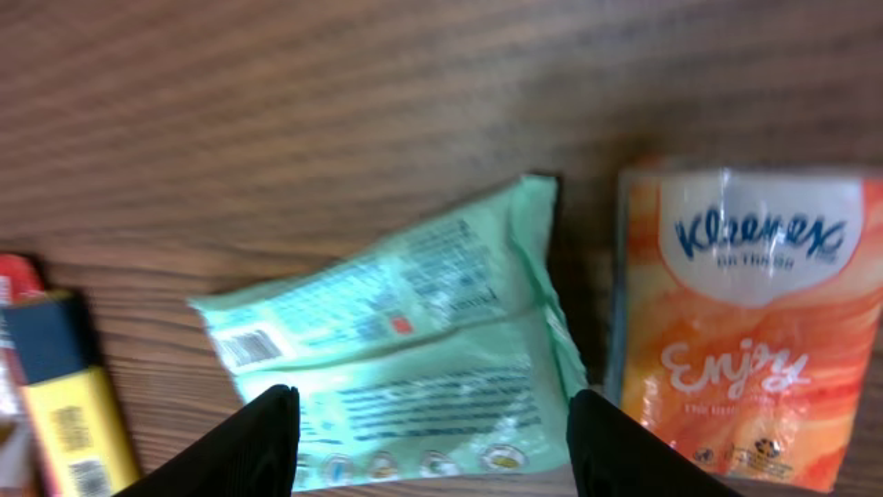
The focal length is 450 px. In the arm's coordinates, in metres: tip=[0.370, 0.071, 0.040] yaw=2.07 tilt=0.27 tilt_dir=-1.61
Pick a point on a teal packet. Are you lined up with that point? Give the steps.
Teal packet: at (415, 338)
Spot straight below the gripper: (464, 340)
Offset right in the image ≈ -0.014 m
Offset up in the image ≈ -0.001 m
Image right, in the arm's axes = (cos(yaw), sin(yaw)) = (cos(2.07), sin(2.07)) = (-0.479, 0.878)
Image up, in the arm's axes = (-sin(yaw), cos(yaw)) = (-0.878, -0.479)
Move = offset right × image right + offset up × image up = -0.014 × (-0.479, 0.878) + (-0.001) × (-0.878, -0.479) = (0.008, -0.012) m
Target = tip + move = (0.370, 0.071) + (0.008, -0.012) = (0.378, 0.059) m
Distance to move = √(0.008² + (-0.012)²) = 0.014 m
Lined up (within 0.02 m)? 0.014 < 0.02, so yes
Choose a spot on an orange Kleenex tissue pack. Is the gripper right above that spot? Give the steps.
Orange Kleenex tissue pack: at (749, 267)
Spot straight below the gripper: (464, 340)
Offset right in the image ≈ 0.061 m
Offset up in the image ≈ 0.032 m
Image right, in the arm's axes = (cos(yaw), sin(yaw)) = (cos(2.07), sin(2.07)) = (-0.479, 0.878)
Image up, in the arm's axes = (-sin(yaw), cos(yaw)) = (-0.878, -0.479)
Move = offset right × image right + offset up × image up = 0.061 × (-0.479, 0.878) + 0.032 × (-0.878, -0.479) = (-0.057, 0.038) m
Target = tip + move = (0.370, 0.071) + (-0.057, 0.038) = (0.313, 0.109) m
Distance to move = √((-0.057)² + 0.038²) = 0.069 m
Lined up (within 0.02 m)? 0.069 ≥ 0.02, so no
